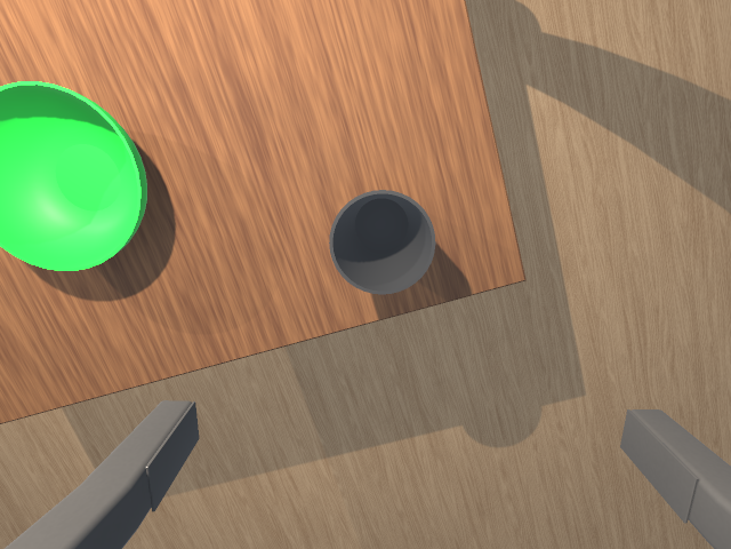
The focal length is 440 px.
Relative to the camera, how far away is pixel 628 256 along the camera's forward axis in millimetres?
1097

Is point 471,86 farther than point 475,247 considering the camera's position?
No

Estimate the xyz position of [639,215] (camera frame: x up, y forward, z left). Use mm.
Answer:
(144, 1069, -670)

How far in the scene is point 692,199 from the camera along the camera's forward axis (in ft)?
3.462

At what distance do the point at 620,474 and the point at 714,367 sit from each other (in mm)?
394

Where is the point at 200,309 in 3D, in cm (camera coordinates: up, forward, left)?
(-3.9, 48.9, 18.5)

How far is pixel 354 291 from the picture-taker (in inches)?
18.82

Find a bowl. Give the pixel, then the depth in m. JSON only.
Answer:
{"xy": [65, 178], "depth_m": 0.451}

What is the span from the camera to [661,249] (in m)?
1.090

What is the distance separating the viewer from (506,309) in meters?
1.144

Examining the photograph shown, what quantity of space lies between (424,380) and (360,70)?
0.940m

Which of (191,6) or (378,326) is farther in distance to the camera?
(378,326)

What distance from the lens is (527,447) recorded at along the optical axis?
1253 millimetres

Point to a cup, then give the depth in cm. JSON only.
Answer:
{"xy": [382, 241], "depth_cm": 45.8}

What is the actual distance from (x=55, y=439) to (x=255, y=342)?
3.924 feet

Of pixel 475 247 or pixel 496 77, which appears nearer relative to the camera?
pixel 475 247

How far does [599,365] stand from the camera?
117.8 centimetres

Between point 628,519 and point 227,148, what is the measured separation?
1535 mm

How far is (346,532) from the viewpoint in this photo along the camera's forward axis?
1.353 meters
